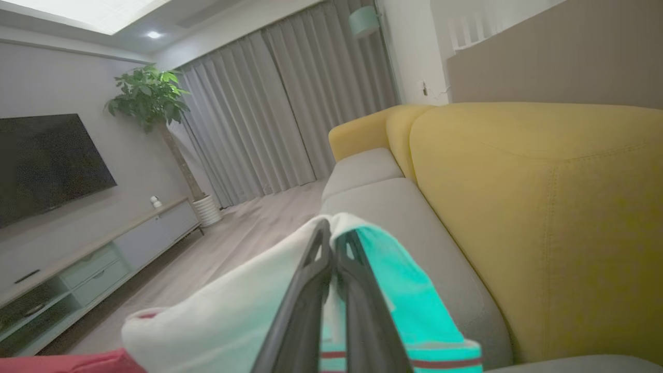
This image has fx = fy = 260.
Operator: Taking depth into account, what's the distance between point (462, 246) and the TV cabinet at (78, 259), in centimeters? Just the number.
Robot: 245.9
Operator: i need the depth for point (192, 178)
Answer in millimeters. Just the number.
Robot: 3428
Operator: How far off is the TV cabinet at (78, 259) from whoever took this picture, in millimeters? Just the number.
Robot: 1775
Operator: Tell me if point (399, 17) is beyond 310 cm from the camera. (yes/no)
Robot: no
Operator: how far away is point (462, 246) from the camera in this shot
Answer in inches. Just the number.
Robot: 30.4
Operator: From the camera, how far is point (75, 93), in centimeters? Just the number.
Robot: 237.6
